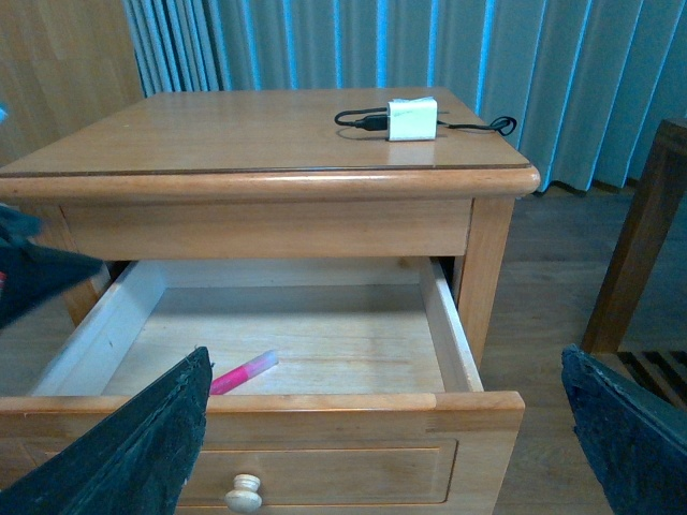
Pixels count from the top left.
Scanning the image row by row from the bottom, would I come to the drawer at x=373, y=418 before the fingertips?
Yes.

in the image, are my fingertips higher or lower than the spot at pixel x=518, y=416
The fingertips are higher in the image.

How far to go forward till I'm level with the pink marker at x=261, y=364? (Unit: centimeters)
24.8 cm from the fingertips.

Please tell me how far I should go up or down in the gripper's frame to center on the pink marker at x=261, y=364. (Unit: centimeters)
It's 23.7 cm down in the gripper's frame.

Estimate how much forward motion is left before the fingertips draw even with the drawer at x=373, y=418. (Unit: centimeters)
Roughly 10.8 cm ahead of the tips.

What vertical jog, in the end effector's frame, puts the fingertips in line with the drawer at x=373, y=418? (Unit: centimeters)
The gripper should go 15.0 cm down.

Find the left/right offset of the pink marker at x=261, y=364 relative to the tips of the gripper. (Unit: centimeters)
Around 9.3 cm left.

